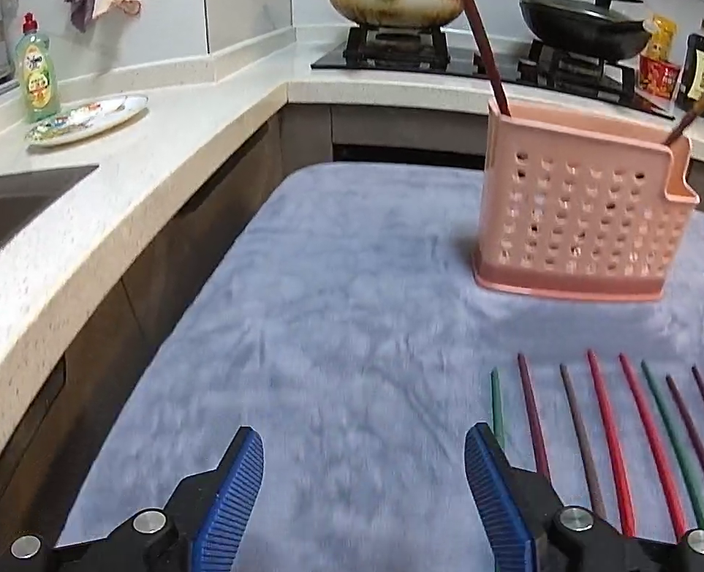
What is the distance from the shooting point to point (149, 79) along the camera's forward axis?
2.382ft

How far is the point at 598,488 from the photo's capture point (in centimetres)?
20.8

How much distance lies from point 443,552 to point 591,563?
0.16 meters

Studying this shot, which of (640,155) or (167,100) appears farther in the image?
(167,100)

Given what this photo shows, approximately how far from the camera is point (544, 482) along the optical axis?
84 mm

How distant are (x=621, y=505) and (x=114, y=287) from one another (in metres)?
0.40

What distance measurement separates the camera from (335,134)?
77.6cm

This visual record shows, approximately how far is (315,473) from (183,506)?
0.536 feet

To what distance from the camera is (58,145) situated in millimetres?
512

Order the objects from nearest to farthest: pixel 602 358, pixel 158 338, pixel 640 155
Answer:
pixel 640 155
pixel 602 358
pixel 158 338

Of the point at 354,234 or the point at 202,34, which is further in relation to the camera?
the point at 202,34

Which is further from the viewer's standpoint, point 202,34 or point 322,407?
point 202,34

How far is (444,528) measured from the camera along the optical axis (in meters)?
0.20

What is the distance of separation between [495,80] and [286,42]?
101.8cm

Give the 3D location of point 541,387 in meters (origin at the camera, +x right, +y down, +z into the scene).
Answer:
(0.126, 0.066, 0.275)

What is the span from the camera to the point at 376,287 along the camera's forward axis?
36.3cm

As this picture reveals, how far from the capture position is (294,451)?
244 mm

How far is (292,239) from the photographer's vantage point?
0.42m

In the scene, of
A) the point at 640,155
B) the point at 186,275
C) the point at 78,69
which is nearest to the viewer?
the point at 640,155

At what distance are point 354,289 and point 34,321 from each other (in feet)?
0.79

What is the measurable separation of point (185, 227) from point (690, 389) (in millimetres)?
497

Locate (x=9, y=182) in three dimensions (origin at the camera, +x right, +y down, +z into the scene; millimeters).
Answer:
(-433, -139, 438)

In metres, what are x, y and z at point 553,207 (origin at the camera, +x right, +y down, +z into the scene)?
(0.148, -0.060, 0.306)
